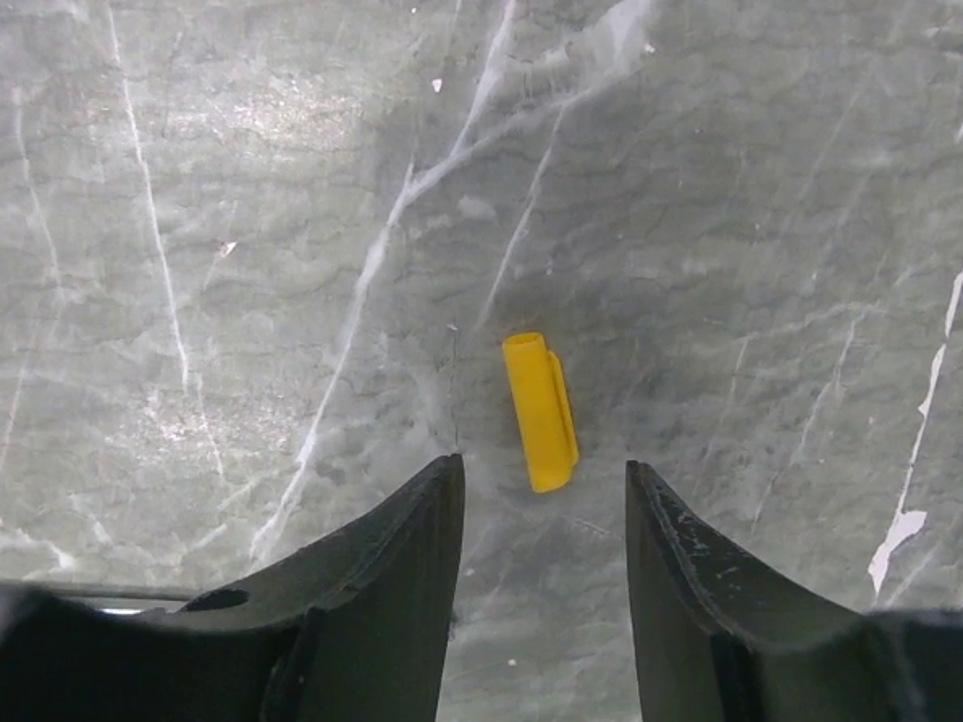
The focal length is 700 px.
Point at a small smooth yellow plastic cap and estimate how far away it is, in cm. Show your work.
Location: (534, 364)
Edges: (527, 334), (559, 487)
Span in the image = √((559 - 527)² + (487 - 334)²) = 156 px
True span ≈ 4.3 cm
Depth = focal length × true span / span in the image = 700 × 4.3 / 156 = 19.3 cm
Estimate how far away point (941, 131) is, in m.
0.191
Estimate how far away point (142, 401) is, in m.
0.170
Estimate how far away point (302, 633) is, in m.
0.061
